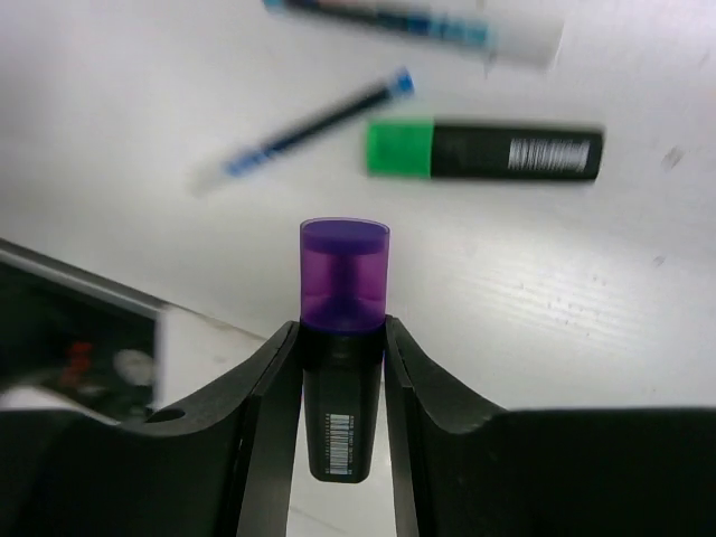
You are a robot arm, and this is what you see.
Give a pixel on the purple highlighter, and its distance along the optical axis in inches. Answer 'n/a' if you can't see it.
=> (345, 273), 5in
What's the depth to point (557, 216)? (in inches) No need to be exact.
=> 8in
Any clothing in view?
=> no
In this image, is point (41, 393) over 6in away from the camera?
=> yes
